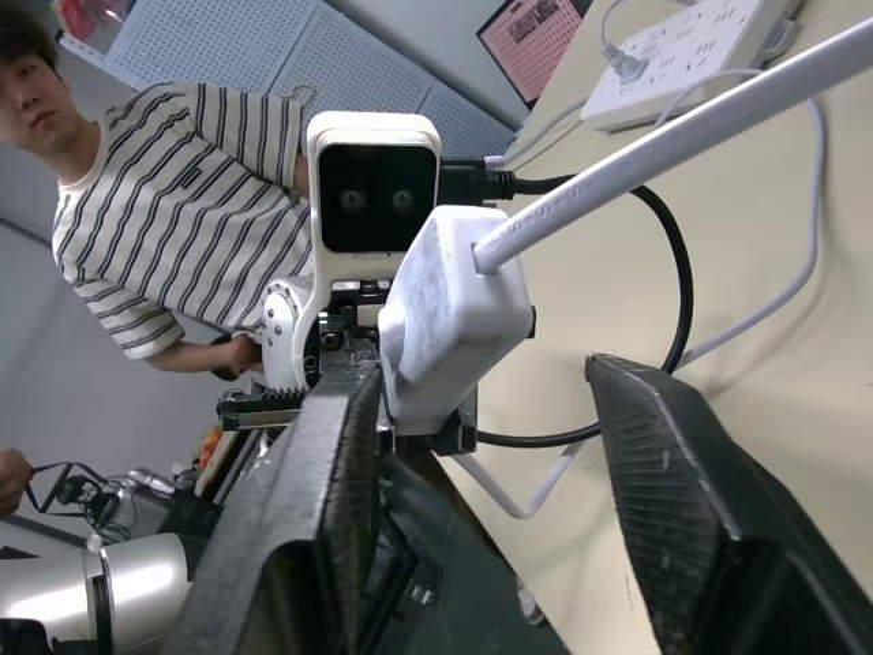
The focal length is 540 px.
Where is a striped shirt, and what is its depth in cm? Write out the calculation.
Position in the image: (179, 205)
Endpoints: (167, 86), (188, 315)
Span in the image = sqrt((188 - 167)^2 + (315 - 86)^2) = 230 px
Actual span: about 43.0 cm
Depth = focal length * actual span / span in the image = 540 * 43.0 / 230 = 101.0 cm
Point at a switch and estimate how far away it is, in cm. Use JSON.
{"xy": [449, 307], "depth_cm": 8.2}
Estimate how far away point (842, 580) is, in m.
0.06
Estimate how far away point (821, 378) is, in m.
0.23
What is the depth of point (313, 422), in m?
0.07
